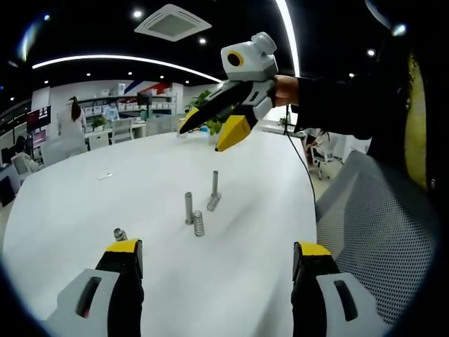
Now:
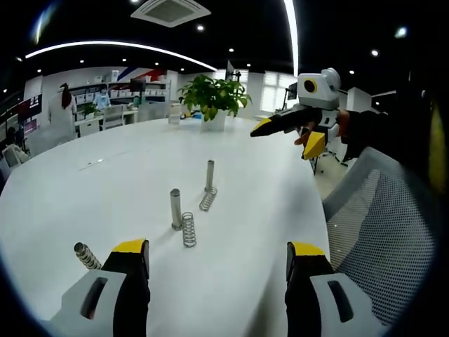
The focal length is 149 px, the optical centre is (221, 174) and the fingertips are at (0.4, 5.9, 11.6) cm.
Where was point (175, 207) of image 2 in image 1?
[188, 206]
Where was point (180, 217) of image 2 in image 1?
[192, 215]
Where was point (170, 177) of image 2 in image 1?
[180, 185]
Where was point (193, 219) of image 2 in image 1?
[202, 217]
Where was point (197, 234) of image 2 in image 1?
[205, 230]
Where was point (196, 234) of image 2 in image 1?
[204, 229]
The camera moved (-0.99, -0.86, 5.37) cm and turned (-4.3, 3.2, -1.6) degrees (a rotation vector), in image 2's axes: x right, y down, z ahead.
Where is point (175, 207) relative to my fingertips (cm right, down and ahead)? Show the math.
Match in image 1: (188, 206)
Lens distortion: too large to triangulate
Depth by eye ~ 16.6 cm
Right of the camera ~ -5.4 cm
Down from the camera ~ 3.9 cm
From the fingertips = (right, down, depth) - fingertips = (-5.4, 3.9, 16.6) - (0.4, 5.9, 11.6) = (-5.8, -2.0, 5.0) cm
Between the fingers? no
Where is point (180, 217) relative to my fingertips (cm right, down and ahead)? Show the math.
Match in image 1: (192, 215)
Lens distortion: too large to triangulate
Depth by eye ~ 17.9 cm
Right of the camera ~ -5.2 cm
Down from the camera ~ 5.5 cm
From the fingertips = (right, down, depth) - fingertips = (-5.2, 5.5, 17.9) - (0.4, 5.9, 11.6) = (-5.6, -0.4, 6.3) cm
Between the fingers? no
